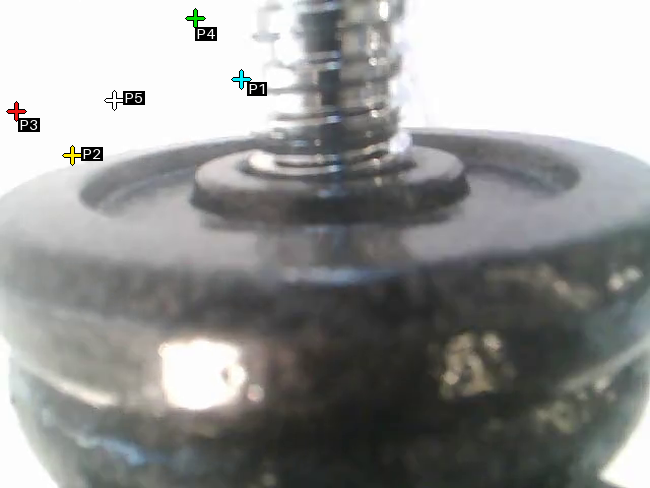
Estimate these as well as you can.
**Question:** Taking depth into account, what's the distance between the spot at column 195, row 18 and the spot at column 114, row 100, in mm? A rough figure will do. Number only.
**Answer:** 48

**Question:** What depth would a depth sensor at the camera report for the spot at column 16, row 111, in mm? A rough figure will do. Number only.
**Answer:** 209

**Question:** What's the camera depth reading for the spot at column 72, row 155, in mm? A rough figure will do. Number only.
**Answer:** 208

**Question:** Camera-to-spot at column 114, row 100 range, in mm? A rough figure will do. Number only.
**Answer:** 210

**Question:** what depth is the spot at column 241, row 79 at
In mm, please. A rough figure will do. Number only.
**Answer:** 210

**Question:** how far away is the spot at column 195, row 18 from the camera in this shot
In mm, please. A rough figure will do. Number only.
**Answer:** 211

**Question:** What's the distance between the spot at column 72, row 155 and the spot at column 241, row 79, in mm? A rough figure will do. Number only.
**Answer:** 76

